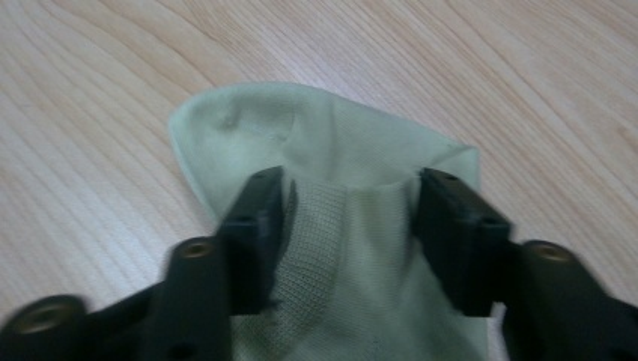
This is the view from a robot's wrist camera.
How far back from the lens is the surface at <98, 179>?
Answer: 112 mm.
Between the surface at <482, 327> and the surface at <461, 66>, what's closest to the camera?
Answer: The surface at <482, 327>.
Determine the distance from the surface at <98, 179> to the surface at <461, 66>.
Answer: 142 mm.
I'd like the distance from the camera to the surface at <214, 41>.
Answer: 130 mm.
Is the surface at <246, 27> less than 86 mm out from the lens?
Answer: No.
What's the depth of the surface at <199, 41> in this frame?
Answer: 130 mm.
